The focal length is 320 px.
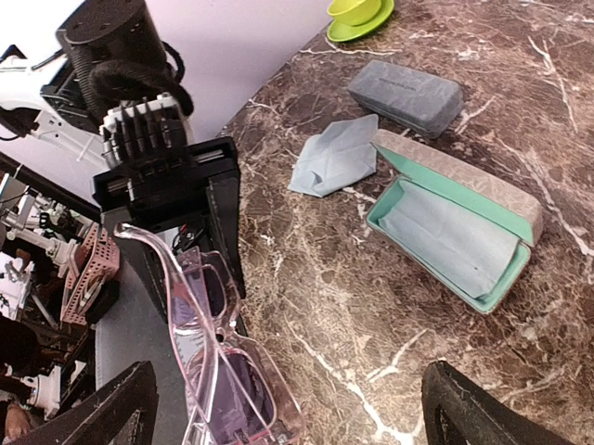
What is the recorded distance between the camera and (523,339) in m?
0.188

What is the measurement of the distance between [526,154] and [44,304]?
3.711 meters

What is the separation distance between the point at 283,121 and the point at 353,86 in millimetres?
169

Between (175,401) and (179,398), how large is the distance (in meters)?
0.011

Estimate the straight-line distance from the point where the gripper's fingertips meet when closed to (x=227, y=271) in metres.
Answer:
0.107

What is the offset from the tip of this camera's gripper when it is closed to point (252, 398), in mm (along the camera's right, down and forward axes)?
(-14, 18, 20)

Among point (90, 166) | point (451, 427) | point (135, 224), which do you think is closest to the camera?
point (451, 427)

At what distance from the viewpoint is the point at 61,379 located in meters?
0.732

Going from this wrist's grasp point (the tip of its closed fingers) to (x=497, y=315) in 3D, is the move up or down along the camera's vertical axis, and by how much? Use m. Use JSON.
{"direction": "down", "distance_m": 0.023}

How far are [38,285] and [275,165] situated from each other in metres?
3.352

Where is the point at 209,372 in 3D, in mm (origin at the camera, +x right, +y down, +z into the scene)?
(-34, 64, 123)

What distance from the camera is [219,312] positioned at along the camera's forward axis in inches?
6.72

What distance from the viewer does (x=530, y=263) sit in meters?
0.209

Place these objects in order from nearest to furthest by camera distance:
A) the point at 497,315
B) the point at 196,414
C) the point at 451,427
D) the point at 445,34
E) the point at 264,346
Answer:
the point at 451,427, the point at 196,414, the point at 497,315, the point at 264,346, the point at 445,34

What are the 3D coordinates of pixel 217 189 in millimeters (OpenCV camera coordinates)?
(-43, -21, 191)

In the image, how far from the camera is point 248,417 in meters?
0.105

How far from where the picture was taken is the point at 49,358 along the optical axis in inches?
76.70

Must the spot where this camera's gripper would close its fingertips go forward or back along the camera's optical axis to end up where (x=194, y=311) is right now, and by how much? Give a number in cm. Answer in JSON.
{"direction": "forward", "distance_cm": 6.8}

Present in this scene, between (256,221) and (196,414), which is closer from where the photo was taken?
(196,414)

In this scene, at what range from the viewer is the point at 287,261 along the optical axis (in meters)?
0.389

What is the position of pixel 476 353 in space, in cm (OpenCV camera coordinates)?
(15.1, 10.4, 20.9)

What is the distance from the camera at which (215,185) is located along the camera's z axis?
19.1 centimetres

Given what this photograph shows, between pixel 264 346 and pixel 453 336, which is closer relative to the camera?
pixel 453 336

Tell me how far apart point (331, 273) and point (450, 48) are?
13.84 inches

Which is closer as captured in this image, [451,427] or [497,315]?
[451,427]

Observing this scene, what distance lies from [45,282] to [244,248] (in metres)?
3.267

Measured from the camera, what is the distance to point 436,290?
0.841ft
